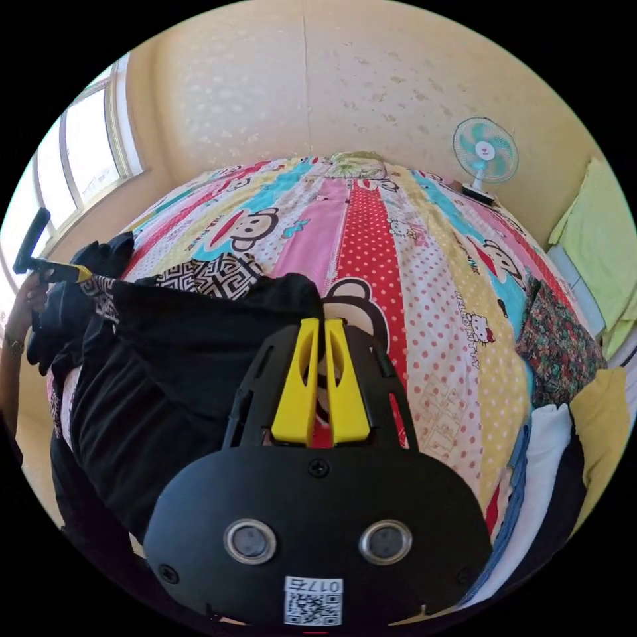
Input: Estimate how far point 449,387 lies from point 432,263 in the physical scene. (Unit: cm)
Output: 23.0 centimeters
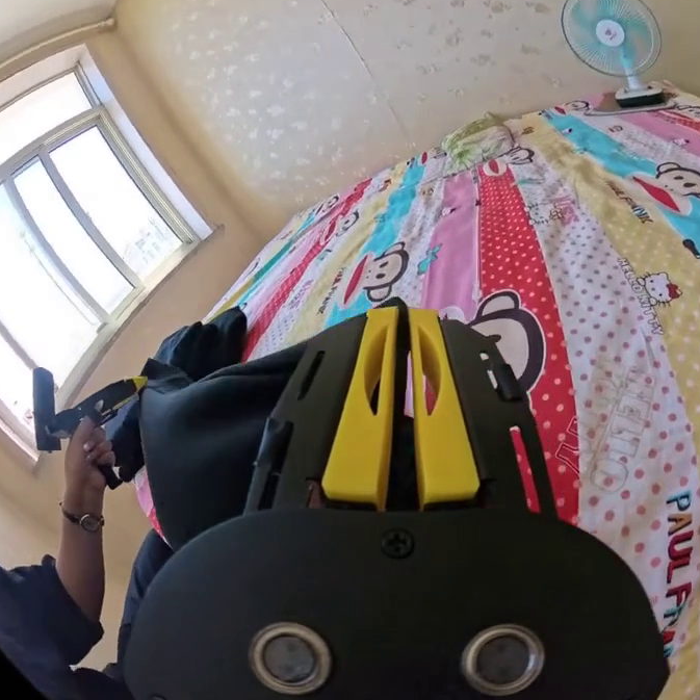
Input: Estimate how far point 326,250 lies from point 262,166 in the physical scene. (Unit: cm)
Output: 117.8 centimeters
